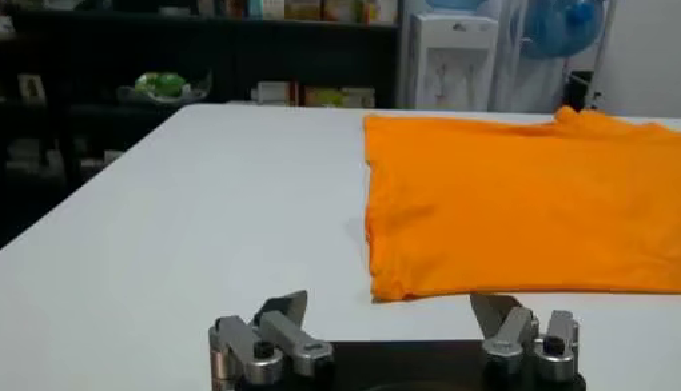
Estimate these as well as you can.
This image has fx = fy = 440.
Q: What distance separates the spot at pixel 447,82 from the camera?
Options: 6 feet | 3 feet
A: 6 feet
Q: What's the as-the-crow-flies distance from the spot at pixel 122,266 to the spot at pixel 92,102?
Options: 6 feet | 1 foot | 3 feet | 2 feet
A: 6 feet
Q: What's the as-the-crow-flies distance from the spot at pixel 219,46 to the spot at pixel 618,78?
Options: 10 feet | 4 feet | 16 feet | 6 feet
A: 6 feet
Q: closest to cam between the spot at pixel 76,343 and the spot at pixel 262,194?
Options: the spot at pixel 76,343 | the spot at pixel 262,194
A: the spot at pixel 76,343
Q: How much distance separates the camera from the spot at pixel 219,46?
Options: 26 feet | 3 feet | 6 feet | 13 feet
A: 6 feet
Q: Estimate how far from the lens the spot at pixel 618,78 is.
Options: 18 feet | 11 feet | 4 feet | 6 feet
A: 6 feet
